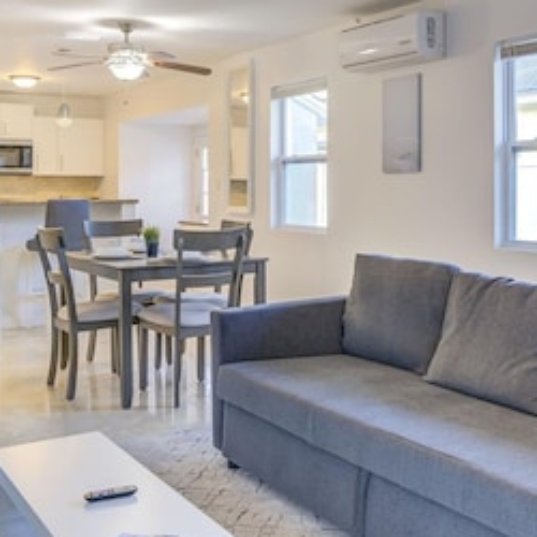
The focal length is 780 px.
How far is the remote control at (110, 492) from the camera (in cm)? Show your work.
Edges: (83, 498), (137, 489)
Actual span across the view ≈ 13.9 cm
Span in the image = √((137 - 83)² + (498 - 489)²) = 55 px
Depth = focal length · actual span / span in the image = 780 · 13.9 / 55 = 197.1 cm
